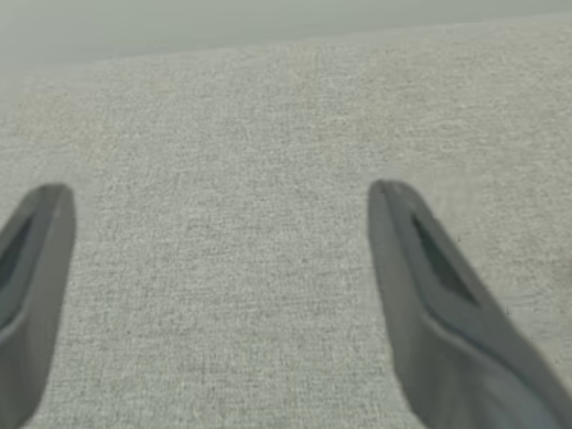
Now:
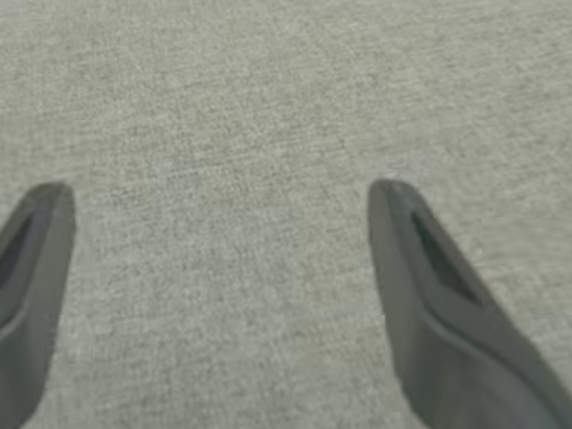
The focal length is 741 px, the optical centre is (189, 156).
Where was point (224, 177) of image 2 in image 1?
[497, 152]
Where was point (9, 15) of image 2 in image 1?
[348, 62]
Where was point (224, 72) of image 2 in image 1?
[492, 102]
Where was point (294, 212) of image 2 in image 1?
[536, 170]
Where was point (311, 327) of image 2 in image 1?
[546, 215]
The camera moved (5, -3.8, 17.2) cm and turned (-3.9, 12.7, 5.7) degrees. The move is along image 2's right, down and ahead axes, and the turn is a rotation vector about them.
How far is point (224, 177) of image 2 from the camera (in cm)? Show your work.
In image 1: (497, 152)
Lens distortion: small
Without the rotation = (497, 152) rotated by (3.9, -12.7, -5.7) degrees = (315, 82)
Parallax in y = 82 - 177 = -95 px
Pixels from centre = 82 - 156 = -74 px
Depth = (focal length * move down - pixels from centre * move ahead) / parallax = (741 * (-3.8) - (-74) * 17.2) / (-95) = (-2815.8 - (-1272.8)) / (-95) = -1543 / (-95) = 16.2 cm
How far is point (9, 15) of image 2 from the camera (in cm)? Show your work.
In image 1: (348, 62)
Lens distortion: small
Without the rotation = (348, 62) rotated by (3.9, -12.7, -5.7) degrees = (170, 6)
Parallax in x = 170 - 9 = 161 px
Pixels from centre = 170 - 189 = -19 px
Depth = (focal length * move right - pixels from centre * move ahead) / parallax = (741 * 5 - (-19) * 17.2) / 161 = (3705 - (-326.8)) / 161 = 4031.8 / 161 = 25.0 cm
